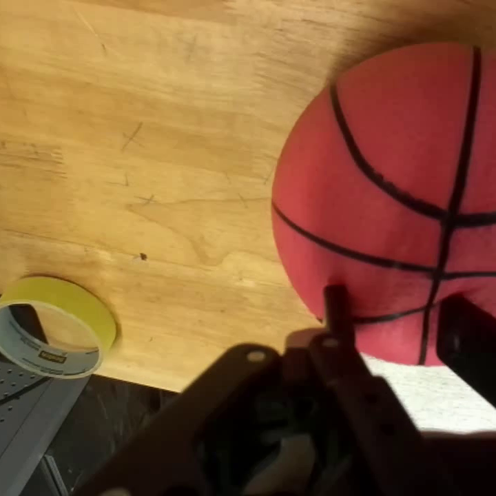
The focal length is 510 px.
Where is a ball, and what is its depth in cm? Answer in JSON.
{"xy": [440, 191], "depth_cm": 14.5}
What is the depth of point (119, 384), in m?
1.425
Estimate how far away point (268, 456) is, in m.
0.118
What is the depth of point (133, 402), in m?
1.571
